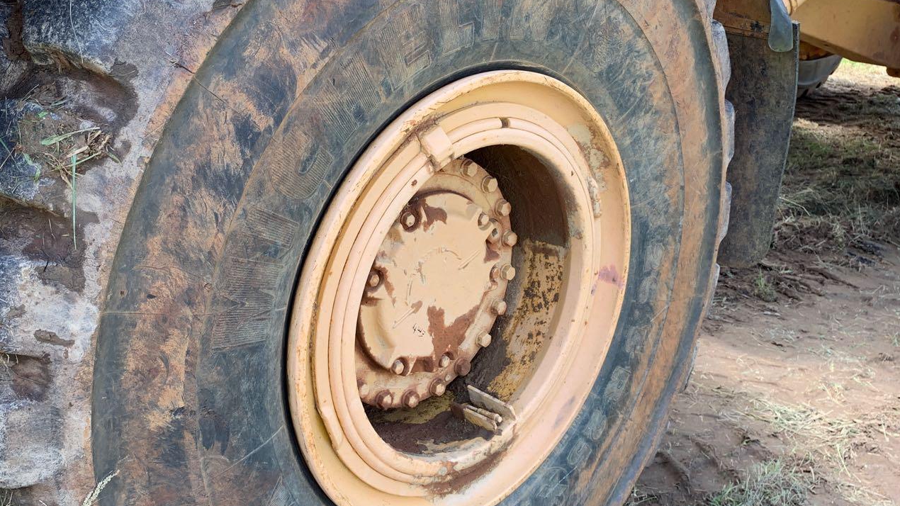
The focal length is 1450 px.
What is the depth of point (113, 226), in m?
1.801
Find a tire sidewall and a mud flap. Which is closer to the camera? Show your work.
Tire sidewall: pixel (261, 213), depth ~ 194.3 cm
Mud flap: pixel (759, 139), depth ~ 301.4 cm
Depths: 194.3 < 301.4
Closer: tire sidewall
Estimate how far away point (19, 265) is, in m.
1.788
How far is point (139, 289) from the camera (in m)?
1.846
